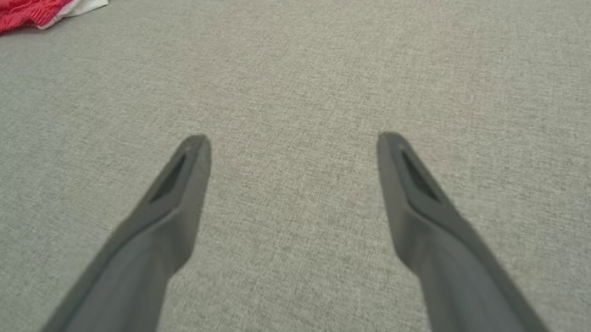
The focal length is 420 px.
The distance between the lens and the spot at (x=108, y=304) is 6.7 centimeters.
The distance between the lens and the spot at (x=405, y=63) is 27.9 centimeters.
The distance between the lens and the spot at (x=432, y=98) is 25.3 centimeters.
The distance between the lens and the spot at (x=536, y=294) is 17.8 centimeters.
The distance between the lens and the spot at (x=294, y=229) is 21.1 centimeters.
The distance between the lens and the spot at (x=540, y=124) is 23.0 centimeters.
